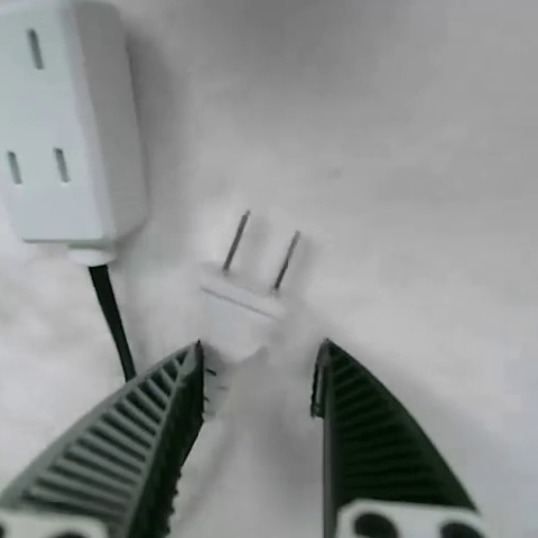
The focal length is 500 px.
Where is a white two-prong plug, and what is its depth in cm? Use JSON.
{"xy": [246, 313], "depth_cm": 12.0}
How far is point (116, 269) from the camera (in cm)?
13.9
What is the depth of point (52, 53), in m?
0.100
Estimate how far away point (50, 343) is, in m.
0.151
